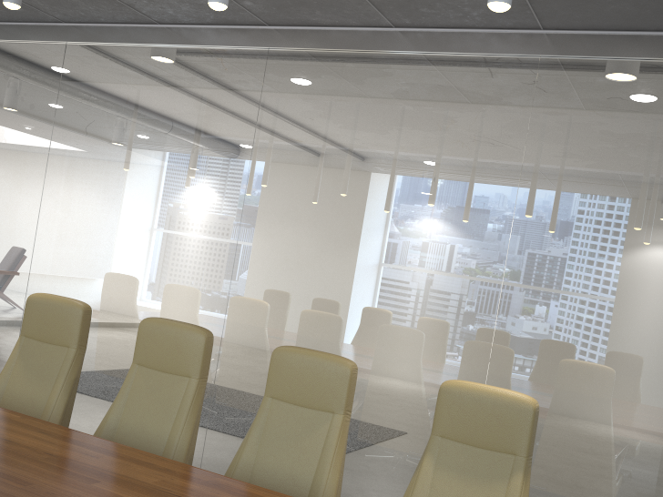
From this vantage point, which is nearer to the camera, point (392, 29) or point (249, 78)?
point (392, 29)

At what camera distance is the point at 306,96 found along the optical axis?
5.88 meters

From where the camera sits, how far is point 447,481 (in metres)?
3.41

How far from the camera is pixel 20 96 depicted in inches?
278

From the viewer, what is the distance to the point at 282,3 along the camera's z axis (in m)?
5.46

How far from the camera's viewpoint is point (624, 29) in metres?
4.95

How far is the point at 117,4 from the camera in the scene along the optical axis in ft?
20.0

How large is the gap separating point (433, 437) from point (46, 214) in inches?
178

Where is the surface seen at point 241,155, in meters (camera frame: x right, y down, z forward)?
(-0.67, -0.70, 6.06)

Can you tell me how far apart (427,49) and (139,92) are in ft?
7.93

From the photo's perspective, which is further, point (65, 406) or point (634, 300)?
point (634, 300)

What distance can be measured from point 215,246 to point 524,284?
2320 millimetres

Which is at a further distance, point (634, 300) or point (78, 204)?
point (78, 204)

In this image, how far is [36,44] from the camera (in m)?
7.04

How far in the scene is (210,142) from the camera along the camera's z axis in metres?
6.19

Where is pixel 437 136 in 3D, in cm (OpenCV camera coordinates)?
(71, -74, 544)

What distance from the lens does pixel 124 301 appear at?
639 centimetres

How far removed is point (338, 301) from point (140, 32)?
279cm

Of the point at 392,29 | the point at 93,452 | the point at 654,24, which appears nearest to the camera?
the point at 93,452

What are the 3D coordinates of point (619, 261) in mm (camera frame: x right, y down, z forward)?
(1727, 81, 4883)

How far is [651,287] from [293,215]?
2439mm

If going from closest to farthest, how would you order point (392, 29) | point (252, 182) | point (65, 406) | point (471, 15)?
point (65, 406)
point (471, 15)
point (392, 29)
point (252, 182)

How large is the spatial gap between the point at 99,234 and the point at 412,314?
9.03 feet
